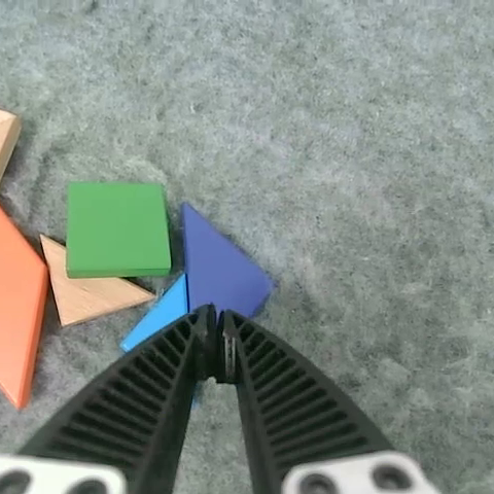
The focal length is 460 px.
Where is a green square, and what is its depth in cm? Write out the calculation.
Location: (116, 234)
Opposite edges: (67, 230), (167, 230)
Apparent size = 167 - 67 = 100 px
Actual size ≈ 3.4 cm
Depth = focal length * actual size / apparent size = 460 * 3.4 / 100 = 15.6 cm
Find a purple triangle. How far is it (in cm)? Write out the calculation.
Location: (224, 278)
Opposite edges: (188, 292), (232, 244)
Apparent size = sqrt((232 - 188)^2 + (292 - 244)^2) = 65 px
Actual size ≈ 2.5 cm
Depth = focal length * actual size / apparent size = 460 * 2.5 / 65 = 17.7 cm
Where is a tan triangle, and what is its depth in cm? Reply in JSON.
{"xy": [82, 298], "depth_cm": 16.4}
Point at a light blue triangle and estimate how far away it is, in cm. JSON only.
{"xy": [172, 306], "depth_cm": 16.8}
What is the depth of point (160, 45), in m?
0.203
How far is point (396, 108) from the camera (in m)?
0.217
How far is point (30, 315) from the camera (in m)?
0.157
